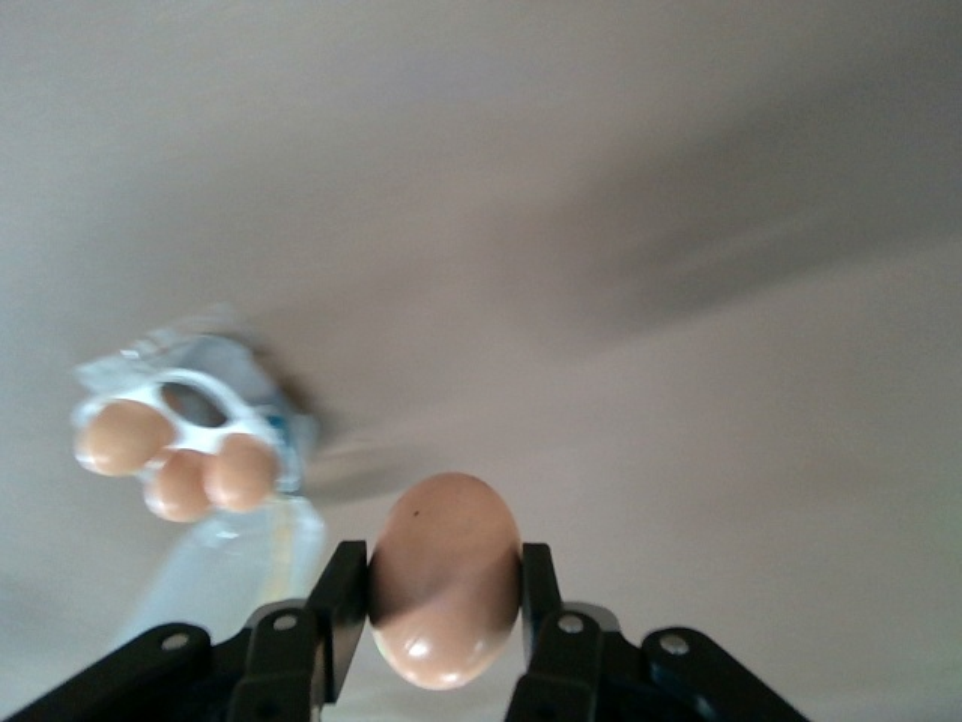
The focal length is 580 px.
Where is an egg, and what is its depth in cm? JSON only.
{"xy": [444, 578], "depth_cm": 13.9}
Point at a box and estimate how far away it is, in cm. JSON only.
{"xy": [194, 394], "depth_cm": 32.0}
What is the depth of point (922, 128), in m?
0.207
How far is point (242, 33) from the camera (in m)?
0.213
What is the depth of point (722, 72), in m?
0.203
